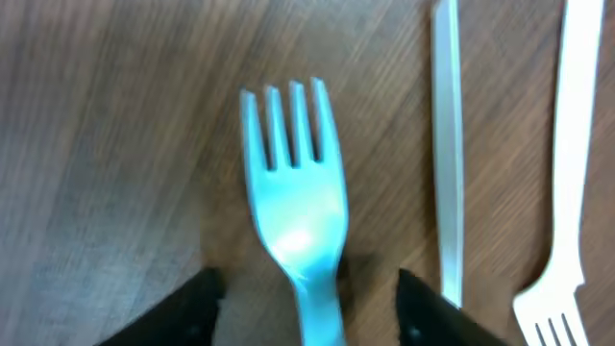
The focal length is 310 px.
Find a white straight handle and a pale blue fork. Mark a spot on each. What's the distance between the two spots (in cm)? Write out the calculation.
White straight handle: at (447, 144), depth ≈ 9.4 cm
Pale blue fork: at (292, 208), depth ≈ 8.5 cm
Offset in the image plane ≈ 5.0 cm
Depth offset = 9.4 - 8.5 = 0.9 cm
Distance = sqrt(offset in the image plane^2 + depth offset^2) = sqrt(5.0^2 + 0.9^2) = 5.1 cm
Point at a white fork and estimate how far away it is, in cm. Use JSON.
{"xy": [567, 192], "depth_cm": 11.2}
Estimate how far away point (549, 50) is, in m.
0.091
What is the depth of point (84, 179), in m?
0.077
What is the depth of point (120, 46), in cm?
6.8
